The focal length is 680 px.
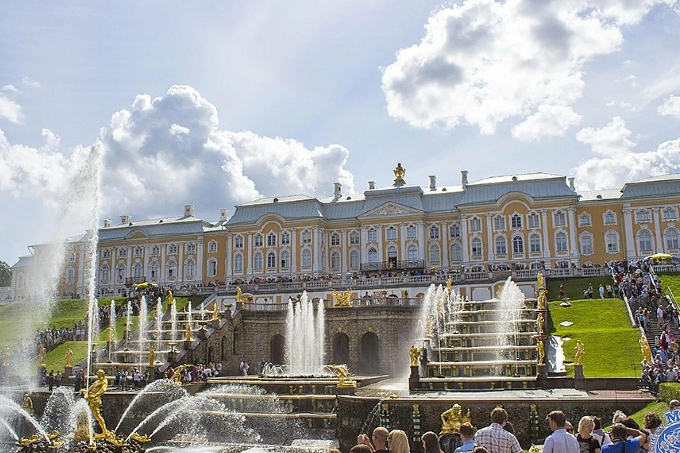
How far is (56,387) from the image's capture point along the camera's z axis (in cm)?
3161

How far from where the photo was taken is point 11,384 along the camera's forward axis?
34596mm

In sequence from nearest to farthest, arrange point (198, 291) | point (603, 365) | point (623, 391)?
point (623, 391)
point (603, 365)
point (198, 291)

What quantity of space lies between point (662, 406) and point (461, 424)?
12.4 metres

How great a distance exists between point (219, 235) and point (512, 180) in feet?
104

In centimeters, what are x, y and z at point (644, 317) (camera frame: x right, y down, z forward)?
(1479, 441, 3346)

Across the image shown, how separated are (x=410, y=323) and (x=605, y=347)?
13.4 metres

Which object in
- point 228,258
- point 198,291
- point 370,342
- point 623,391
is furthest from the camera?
point 228,258

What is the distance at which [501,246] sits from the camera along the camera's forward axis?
61162mm

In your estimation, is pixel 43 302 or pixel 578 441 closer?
pixel 578 441

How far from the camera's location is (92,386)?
52.6 ft

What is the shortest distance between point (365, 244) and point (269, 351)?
968 inches

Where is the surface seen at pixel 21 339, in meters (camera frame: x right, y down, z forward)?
(-21.50, 7.64, 45.39)

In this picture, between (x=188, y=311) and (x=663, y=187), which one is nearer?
(x=188, y=311)

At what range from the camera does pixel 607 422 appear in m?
20.1

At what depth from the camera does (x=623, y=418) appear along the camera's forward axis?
371 inches

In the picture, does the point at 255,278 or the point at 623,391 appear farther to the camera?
the point at 255,278

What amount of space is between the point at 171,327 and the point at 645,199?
41555 mm

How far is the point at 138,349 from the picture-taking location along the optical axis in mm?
39268

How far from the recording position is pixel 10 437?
26999 millimetres

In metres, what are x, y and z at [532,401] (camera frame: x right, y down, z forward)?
(5.78, 5.28, 20.64)

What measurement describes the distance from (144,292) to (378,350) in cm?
2686

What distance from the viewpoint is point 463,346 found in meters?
33.9
